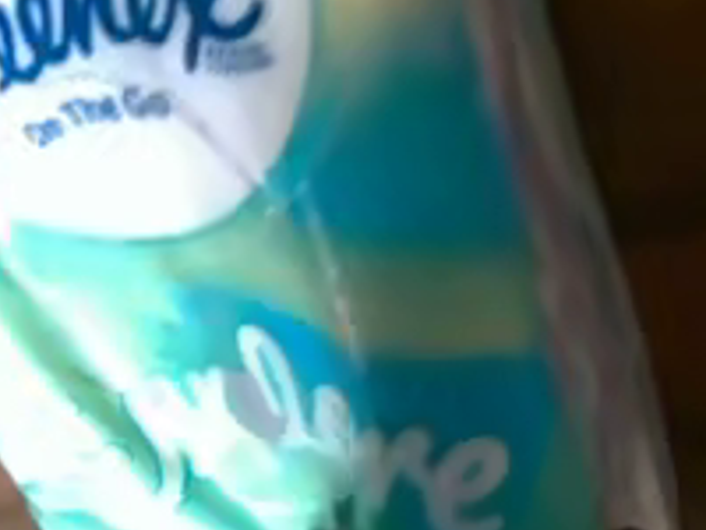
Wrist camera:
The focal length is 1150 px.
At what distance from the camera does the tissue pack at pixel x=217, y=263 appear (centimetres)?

7.7

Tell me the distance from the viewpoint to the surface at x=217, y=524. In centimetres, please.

8.8

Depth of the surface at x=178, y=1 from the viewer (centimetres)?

7.0

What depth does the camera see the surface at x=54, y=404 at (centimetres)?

8.9

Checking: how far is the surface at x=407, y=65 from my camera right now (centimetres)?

6.9

